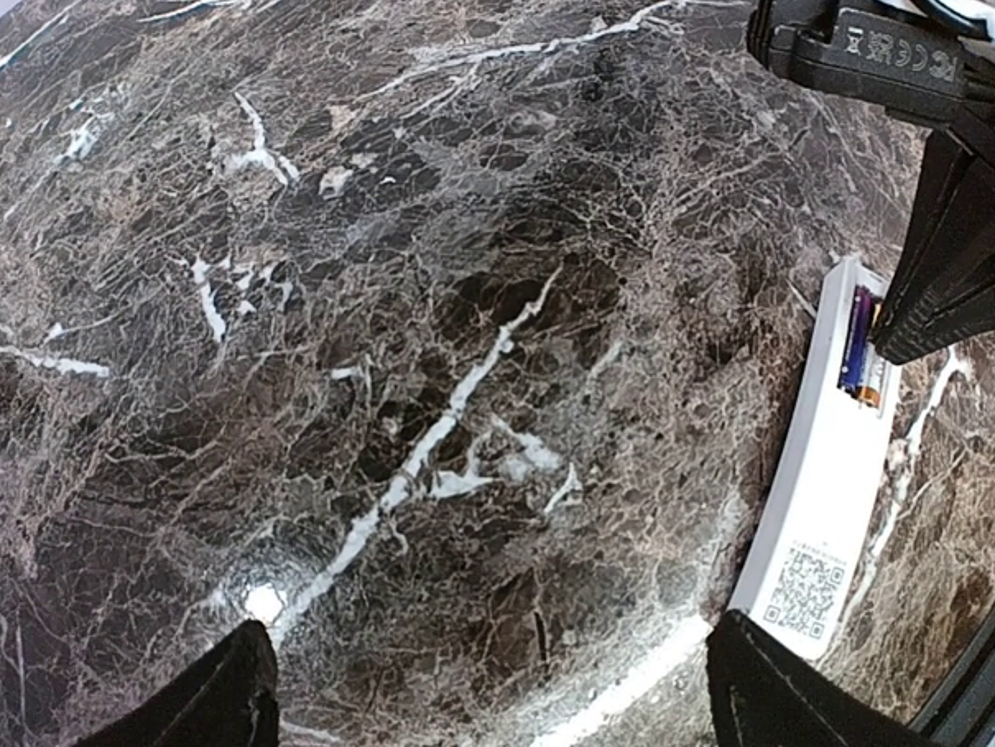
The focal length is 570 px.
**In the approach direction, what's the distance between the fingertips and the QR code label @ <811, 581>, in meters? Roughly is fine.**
0.05

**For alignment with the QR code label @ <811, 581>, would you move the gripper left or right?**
right

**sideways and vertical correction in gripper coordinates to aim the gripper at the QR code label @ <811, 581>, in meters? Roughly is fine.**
right: 0.10, then down: 0.04

